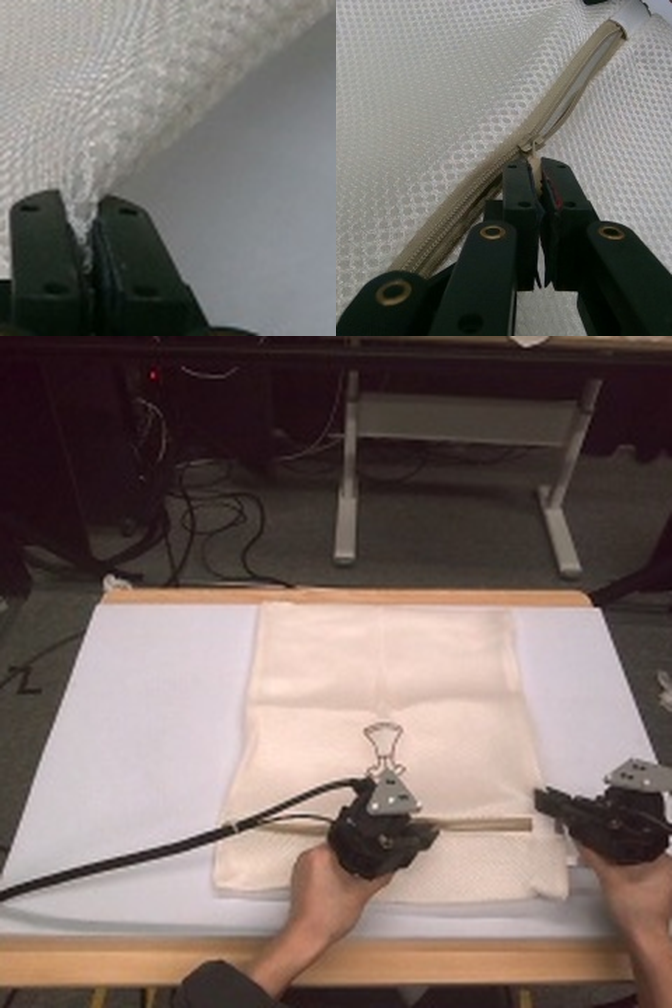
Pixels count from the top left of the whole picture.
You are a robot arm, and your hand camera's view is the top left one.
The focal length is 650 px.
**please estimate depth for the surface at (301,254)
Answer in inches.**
6.9 inches.

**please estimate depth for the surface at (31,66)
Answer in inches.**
8.3 inches.

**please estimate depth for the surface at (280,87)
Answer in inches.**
8.6 inches.

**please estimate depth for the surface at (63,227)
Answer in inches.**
3.8 inches.

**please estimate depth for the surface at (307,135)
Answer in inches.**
8.0 inches.

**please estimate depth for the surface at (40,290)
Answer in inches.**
3.1 inches.

